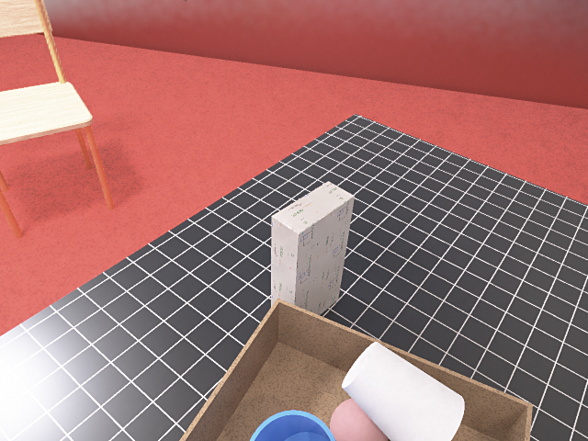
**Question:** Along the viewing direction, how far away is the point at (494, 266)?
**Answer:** 62.7 centimetres

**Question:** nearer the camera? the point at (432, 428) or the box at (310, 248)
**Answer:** the point at (432, 428)

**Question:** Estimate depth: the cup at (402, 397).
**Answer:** 36.0 centimetres

